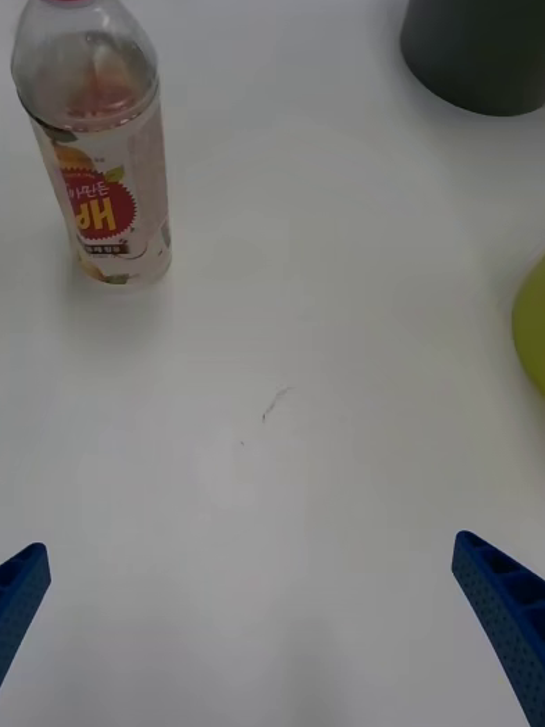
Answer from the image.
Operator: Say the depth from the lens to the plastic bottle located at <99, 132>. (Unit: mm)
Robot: 254
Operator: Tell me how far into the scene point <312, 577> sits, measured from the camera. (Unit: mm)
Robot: 316
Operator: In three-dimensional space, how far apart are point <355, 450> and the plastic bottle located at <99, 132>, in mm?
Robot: 232
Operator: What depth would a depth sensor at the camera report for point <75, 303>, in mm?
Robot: 364
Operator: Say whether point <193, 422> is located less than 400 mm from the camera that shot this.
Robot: Yes
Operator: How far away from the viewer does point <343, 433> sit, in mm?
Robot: 355
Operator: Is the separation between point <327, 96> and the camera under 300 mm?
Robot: No
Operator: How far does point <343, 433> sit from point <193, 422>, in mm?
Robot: 97
